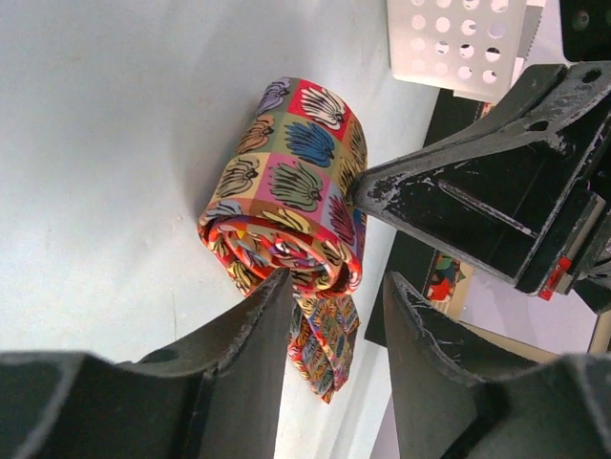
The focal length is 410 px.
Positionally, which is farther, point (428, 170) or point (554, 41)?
point (554, 41)

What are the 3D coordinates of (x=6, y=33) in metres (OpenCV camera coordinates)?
(-0.064, -0.042, 0.094)

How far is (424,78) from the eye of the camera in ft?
0.902

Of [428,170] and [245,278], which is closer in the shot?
[428,170]

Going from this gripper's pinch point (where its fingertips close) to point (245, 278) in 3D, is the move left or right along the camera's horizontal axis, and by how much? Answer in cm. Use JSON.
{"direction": "left", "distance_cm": 3.6}

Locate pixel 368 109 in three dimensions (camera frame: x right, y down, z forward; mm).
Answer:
(43, -81, 276)

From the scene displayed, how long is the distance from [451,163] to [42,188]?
0.134 meters

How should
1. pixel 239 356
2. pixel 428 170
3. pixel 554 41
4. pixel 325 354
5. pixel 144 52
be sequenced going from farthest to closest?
pixel 554 41 → pixel 325 354 → pixel 428 170 → pixel 144 52 → pixel 239 356

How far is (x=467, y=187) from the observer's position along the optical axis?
0.538 feet

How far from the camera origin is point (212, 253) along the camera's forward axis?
0.574 ft

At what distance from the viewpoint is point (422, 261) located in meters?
0.408

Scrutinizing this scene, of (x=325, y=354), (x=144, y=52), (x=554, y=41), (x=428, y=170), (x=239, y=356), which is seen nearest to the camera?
(x=239, y=356)

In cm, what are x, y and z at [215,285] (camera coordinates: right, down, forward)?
(-3.9, 2.4, 18.3)

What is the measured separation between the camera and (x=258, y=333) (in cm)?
9.1

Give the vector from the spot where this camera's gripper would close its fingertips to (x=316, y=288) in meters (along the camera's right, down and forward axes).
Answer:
(-0.006, 0.007, 0.028)

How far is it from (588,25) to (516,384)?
225 mm

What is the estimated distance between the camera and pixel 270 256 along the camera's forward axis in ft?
0.594

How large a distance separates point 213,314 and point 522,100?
0.171m

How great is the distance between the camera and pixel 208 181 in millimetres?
161

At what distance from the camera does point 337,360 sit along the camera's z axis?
322mm

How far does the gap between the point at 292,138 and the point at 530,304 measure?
2.019 ft

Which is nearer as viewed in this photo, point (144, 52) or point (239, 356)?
point (239, 356)

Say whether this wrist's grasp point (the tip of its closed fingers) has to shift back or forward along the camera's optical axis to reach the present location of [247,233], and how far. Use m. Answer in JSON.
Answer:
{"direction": "forward", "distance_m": 0.021}

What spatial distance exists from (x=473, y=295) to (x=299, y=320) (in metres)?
0.489

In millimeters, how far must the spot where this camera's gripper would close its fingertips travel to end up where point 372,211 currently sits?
30

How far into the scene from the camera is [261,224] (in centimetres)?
13.8

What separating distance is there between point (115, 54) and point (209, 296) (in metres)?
0.101
